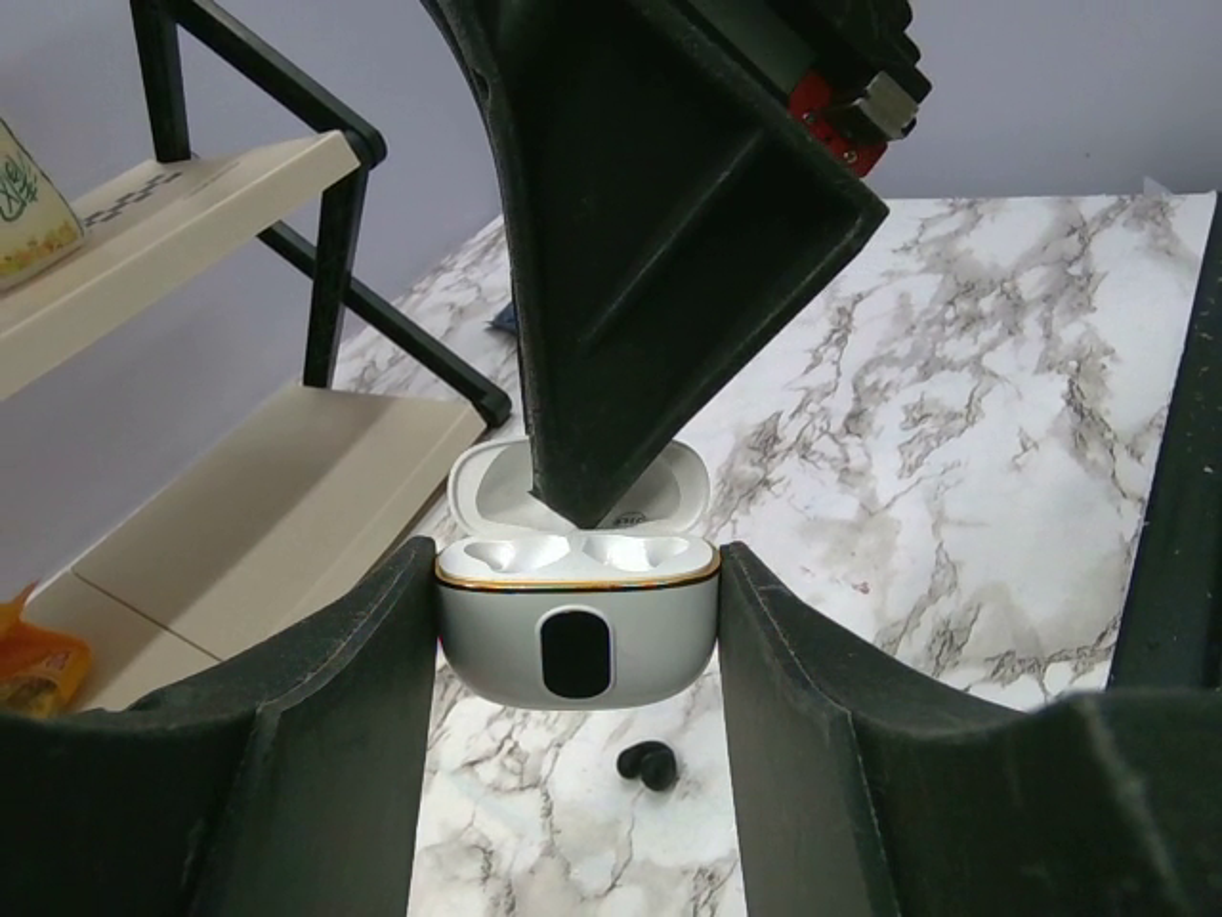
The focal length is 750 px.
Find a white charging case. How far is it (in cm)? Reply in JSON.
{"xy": [562, 616], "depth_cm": 13.0}
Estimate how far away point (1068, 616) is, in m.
0.332
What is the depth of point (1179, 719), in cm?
3.3
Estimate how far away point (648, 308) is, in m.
0.133
